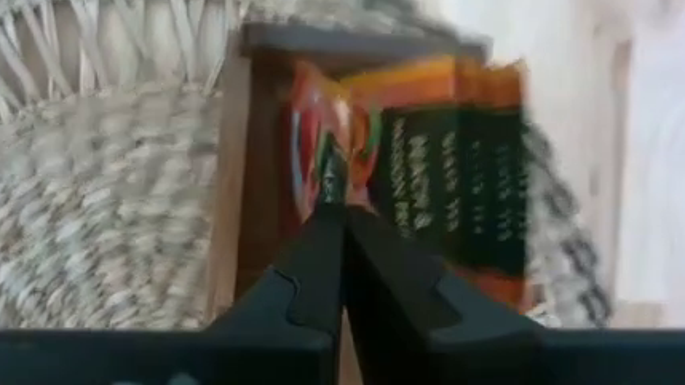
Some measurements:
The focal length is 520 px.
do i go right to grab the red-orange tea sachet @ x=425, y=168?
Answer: yes
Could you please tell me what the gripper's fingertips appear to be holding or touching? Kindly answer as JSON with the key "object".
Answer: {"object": "crumpled reddish packet"}
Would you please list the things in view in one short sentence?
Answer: In view are a wooden box, orange and green packets, a crumpled reddish packet, a woven mat and a black gripper.
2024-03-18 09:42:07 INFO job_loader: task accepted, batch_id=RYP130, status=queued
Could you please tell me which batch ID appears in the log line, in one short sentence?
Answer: The batch ID is RYP130.
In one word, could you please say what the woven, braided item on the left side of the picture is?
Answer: Mat
